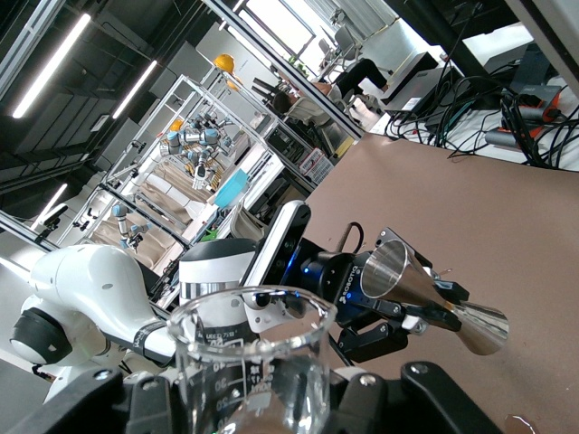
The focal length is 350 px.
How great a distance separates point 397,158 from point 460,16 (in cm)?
39.5

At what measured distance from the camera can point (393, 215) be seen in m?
0.884

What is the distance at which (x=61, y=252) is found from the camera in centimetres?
55.0

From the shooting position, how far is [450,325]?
0.238 m

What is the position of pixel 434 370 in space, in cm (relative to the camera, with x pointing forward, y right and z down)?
(11.2, 4.6, 4.9)

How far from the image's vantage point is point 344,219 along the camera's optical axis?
1.106m

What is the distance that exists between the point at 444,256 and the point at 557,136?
0.287 m

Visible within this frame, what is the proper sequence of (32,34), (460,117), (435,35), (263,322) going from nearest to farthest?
(263,322), (435,35), (460,117), (32,34)

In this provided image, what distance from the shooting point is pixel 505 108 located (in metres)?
0.639

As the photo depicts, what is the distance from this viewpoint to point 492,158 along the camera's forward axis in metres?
0.722

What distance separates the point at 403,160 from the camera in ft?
3.378

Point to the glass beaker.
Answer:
(252, 362)

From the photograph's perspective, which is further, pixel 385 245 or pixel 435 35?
pixel 435 35

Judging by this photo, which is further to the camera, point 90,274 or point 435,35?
point 435,35

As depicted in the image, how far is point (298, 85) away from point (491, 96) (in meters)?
0.734

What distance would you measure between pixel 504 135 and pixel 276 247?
2.151ft

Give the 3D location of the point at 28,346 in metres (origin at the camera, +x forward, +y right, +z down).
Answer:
(0.580, -0.440, 0.215)

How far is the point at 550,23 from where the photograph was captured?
0.268m
